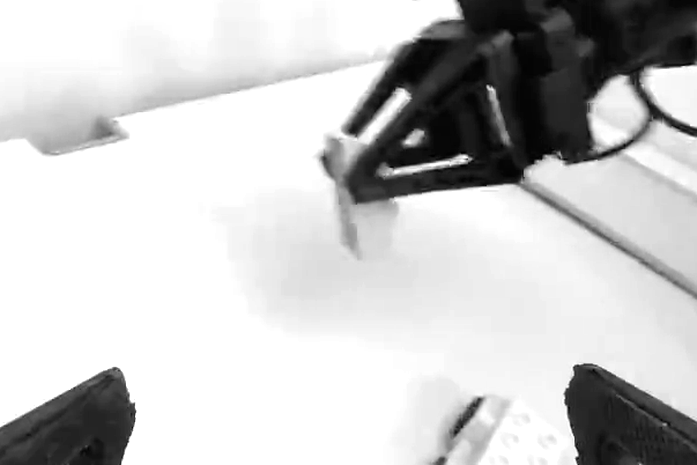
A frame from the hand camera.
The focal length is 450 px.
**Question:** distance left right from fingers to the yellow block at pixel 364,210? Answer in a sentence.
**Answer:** The lateral shift required before the jaws line up with the yellow block at pixel 364,210 is 0.007 m to the right.

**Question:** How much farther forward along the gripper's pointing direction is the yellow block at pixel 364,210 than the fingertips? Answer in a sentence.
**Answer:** The along-axis distance from the fingertips to the yellow block at pixel 364,210 works out to 0.124 m.

